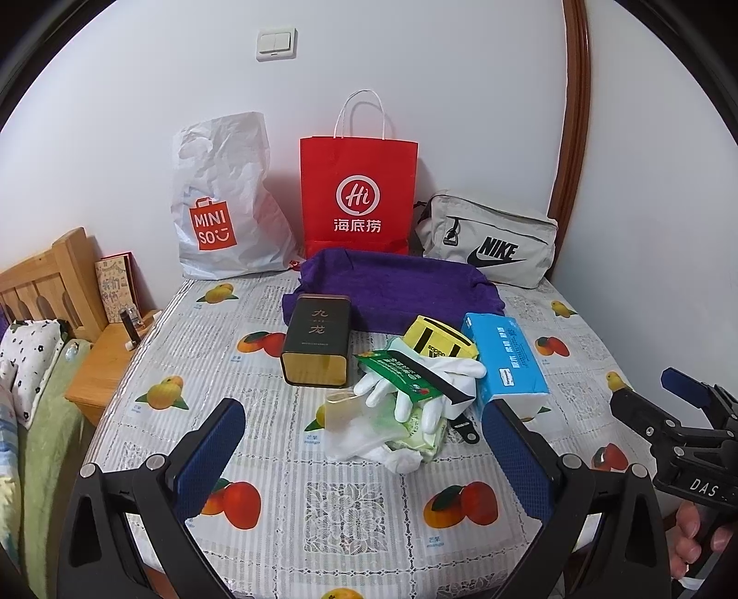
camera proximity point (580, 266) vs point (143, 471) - point (143, 471)
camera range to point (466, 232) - 56.4 centimeters
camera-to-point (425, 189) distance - 64.1 centimeters
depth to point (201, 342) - 39.5 centimeters
